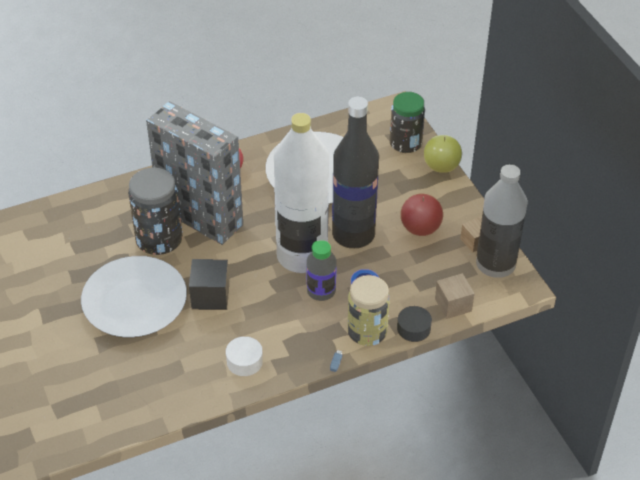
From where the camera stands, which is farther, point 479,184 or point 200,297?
point 479,184

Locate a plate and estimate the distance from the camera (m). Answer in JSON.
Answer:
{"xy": [133, 296], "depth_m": 2.138}

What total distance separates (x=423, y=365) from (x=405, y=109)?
774 millimetres

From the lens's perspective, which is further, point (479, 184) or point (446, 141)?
point (479, 184)

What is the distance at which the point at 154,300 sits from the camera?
213.3cm

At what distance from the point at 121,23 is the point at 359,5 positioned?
69.0cm

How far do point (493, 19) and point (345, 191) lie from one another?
0.56 metres

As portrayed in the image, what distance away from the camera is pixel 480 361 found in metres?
2.88

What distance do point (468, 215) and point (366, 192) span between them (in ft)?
0.79

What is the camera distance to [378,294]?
2007 mm

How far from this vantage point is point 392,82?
3519mm

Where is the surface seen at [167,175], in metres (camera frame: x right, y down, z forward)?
(-0.254, -0.107, 2.138)

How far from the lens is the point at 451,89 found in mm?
3500

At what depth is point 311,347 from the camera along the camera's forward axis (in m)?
2.07

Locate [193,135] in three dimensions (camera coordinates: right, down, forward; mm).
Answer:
(-206, -170, 2096)

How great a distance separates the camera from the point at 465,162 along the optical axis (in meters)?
3.31

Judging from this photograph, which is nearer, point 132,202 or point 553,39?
point 132,202

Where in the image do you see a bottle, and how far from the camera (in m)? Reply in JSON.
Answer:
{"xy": [502, 225], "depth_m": 2.079}

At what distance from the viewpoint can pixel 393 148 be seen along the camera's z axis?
2.38m
